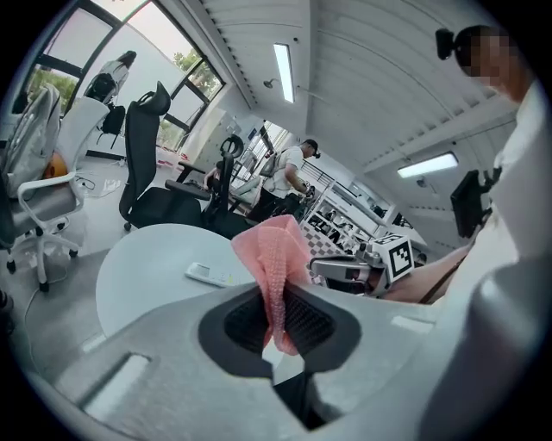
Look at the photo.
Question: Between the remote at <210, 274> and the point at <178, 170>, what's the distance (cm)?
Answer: approx. 343 centimeters

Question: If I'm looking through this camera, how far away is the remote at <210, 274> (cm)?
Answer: approx. 33 centimeters

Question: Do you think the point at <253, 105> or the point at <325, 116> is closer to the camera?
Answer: the point at <325, 116>

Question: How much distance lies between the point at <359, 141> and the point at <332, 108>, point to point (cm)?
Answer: approx. 94 centimeters

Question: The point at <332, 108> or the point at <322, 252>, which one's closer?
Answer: the point at <322, 252>

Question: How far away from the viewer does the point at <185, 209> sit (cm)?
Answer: approx. 91 centimeters

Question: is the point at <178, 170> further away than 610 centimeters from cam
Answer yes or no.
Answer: no

